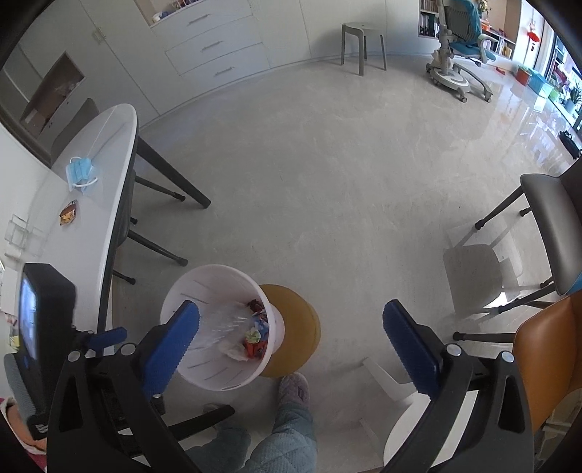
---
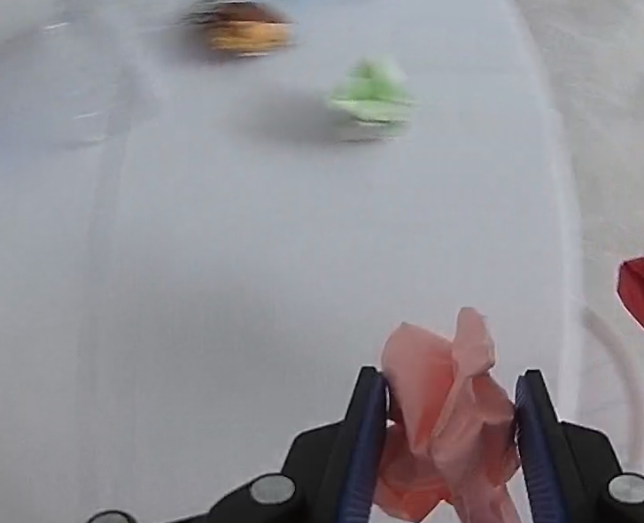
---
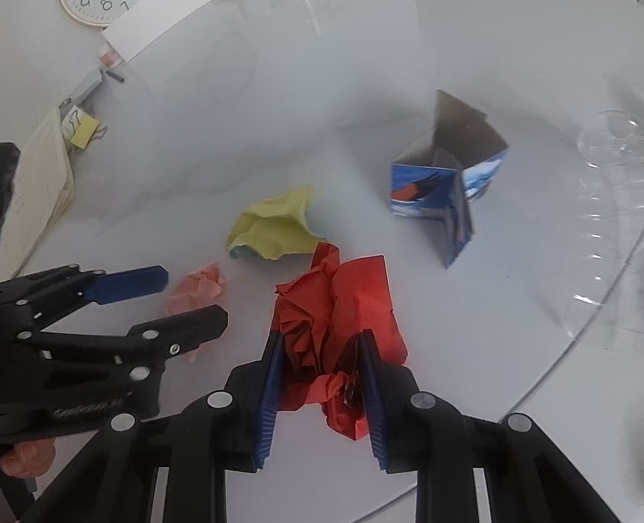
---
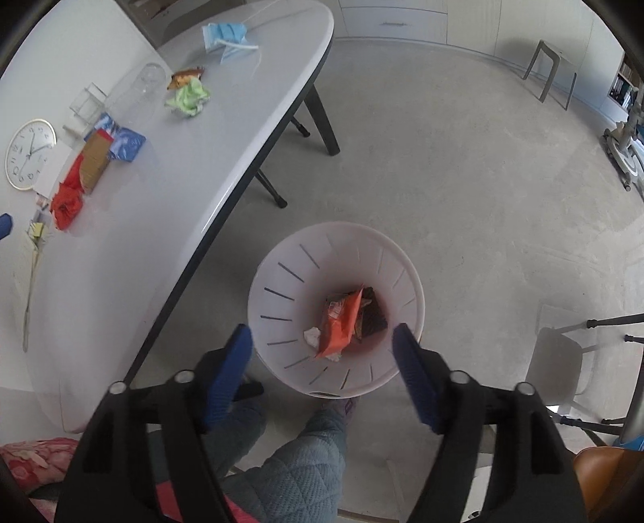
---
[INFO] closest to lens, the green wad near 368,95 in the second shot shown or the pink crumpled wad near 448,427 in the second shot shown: the pink crumpled wad
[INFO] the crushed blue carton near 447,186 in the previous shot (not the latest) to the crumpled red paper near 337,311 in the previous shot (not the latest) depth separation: 0.026 metres
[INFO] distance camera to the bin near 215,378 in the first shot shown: 0.381 metres
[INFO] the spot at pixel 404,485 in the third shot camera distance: 0.131 metres
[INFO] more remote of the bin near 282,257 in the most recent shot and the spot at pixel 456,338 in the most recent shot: the spot at pixel 456,338 in the most recent shot
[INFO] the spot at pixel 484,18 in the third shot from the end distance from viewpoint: 0.319 metres
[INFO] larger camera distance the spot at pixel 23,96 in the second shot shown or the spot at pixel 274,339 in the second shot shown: the spot at pixel 23,96 in the second shot shown
